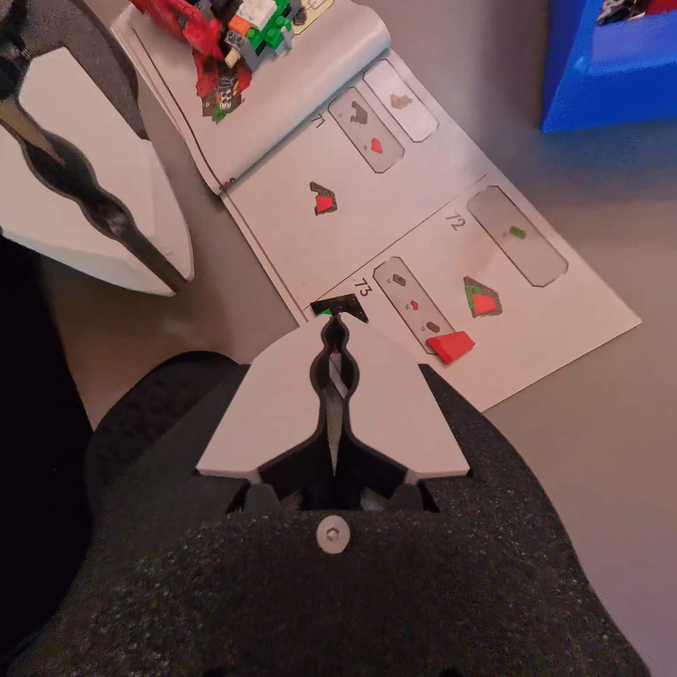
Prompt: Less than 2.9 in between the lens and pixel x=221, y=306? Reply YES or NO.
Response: NO

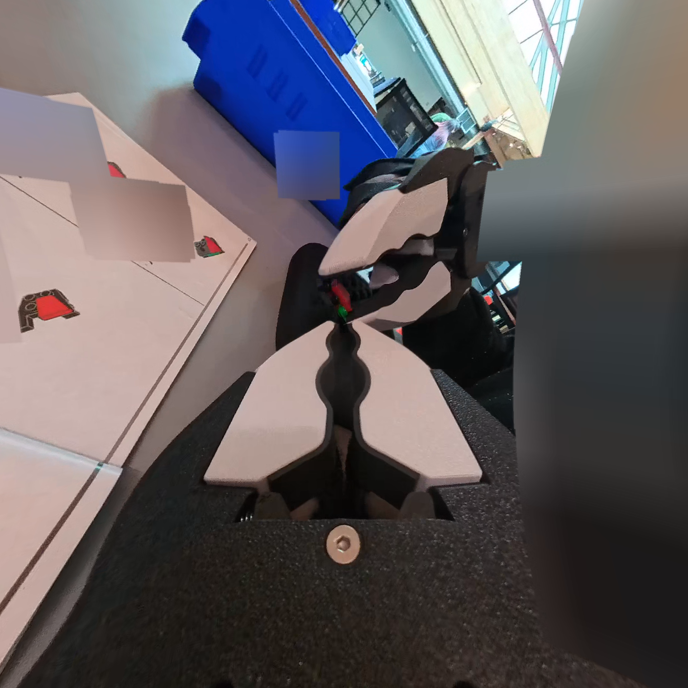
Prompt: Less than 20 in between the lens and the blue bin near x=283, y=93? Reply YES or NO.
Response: YES

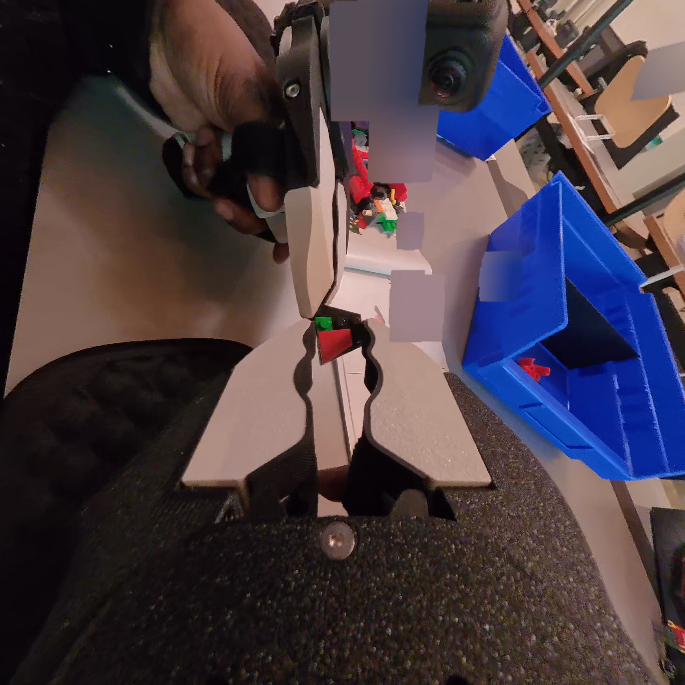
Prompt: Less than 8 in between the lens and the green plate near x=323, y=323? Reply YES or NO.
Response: YES

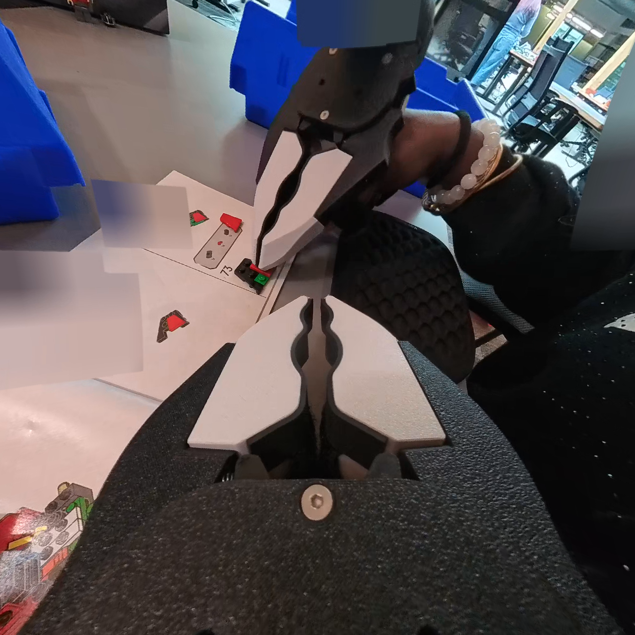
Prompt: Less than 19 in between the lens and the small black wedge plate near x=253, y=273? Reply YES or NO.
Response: YES

